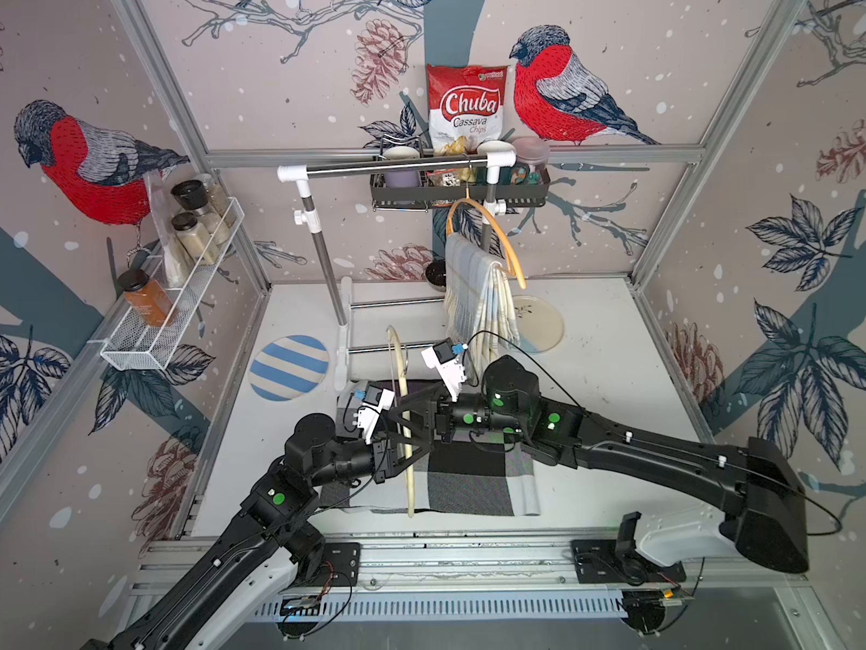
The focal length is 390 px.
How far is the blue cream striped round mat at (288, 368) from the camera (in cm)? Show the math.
Endpoints: (247, 368), (329, 368)
Physical size ≈ 21.4 cm
Size in the image = 329 - 247 = 82 px
Distance = focal length · physical size / size in the image = 390 · 21.4 / 82 = 101.8 cm
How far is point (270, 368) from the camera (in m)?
1.033
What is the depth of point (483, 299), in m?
0.762
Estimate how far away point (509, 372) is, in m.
0.542
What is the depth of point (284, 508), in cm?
53.6
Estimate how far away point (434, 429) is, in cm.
57.9
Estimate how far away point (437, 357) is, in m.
0.603
